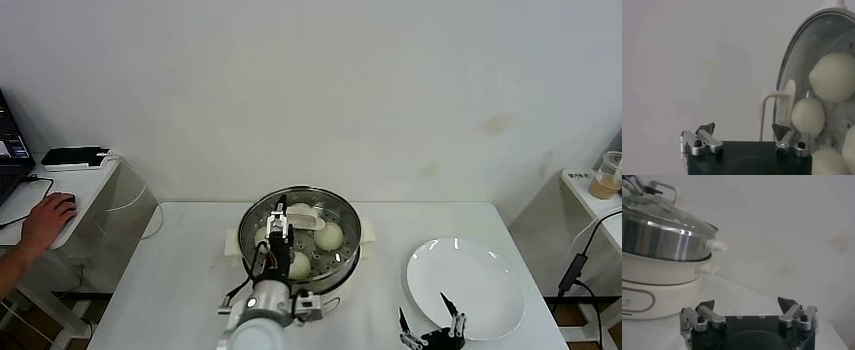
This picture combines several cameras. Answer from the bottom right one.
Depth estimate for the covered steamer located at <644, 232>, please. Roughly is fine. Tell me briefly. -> The camera is 11 inches from the covered steamer located at <644, 232>.
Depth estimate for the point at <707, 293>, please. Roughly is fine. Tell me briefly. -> The camera is 21 inches from the point at <707, 293>.
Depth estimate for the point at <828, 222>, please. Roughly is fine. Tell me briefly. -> The camera is 23 inches from the point at <828, 222>.
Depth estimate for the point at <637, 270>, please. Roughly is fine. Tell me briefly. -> The camera is 11 inches from the point at <637, 270>.
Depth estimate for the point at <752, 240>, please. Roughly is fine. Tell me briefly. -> The camera is 26 inches from the point at <752, 240>.
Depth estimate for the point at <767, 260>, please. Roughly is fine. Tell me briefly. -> The camera is 26 inches from the point at <767, 260>.
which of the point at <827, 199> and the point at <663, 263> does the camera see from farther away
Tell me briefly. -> The point at <827, 199> is more distant.
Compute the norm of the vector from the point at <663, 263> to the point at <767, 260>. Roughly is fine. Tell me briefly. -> Best guess: 18 inches.
